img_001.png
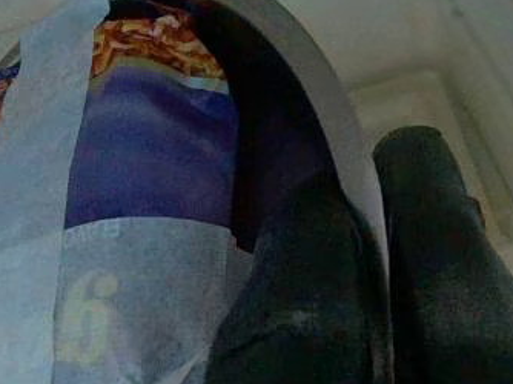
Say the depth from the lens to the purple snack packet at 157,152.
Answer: 10.9 cm
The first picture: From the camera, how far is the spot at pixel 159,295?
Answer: 10.0 cm
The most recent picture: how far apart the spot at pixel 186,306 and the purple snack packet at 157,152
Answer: 2.7 cm
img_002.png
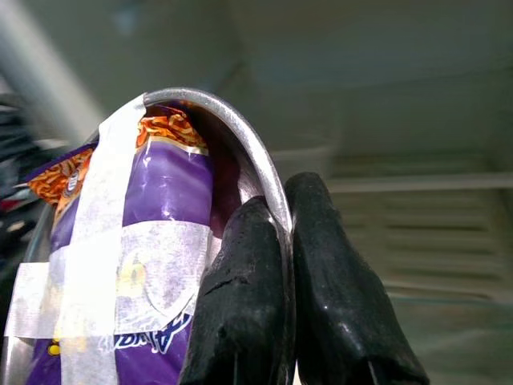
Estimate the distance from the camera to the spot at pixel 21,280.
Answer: 15.6 cm
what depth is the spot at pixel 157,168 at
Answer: 11.2 cm
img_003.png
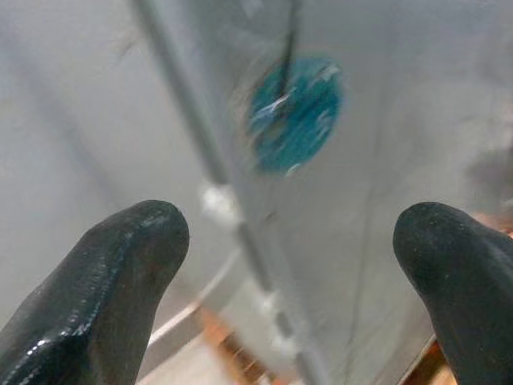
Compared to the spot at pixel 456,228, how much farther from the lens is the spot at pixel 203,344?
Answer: 88.4 cm
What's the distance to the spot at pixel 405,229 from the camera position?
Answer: 9.7 cm
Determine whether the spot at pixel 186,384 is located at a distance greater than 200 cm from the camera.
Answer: no
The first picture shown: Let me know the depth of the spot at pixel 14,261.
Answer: 11.5 cm
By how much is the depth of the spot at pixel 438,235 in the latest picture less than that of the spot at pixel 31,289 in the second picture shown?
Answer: 6.4 cm
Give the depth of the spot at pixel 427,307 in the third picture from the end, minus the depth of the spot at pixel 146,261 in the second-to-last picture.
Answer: -4.1 cm
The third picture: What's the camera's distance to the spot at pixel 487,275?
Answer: 6.8 cm
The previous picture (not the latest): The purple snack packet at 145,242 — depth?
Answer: 10.5 cm
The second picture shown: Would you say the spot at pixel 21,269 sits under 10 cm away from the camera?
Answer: no
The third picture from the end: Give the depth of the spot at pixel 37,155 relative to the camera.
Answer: 12.3 cm
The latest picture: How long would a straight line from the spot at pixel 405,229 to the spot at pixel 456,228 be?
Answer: 1.7 cm
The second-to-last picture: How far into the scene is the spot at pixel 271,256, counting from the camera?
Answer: 6.6 cm
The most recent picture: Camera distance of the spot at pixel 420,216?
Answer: 9.4 cm
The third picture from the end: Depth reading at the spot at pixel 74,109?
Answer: 12.1 cm
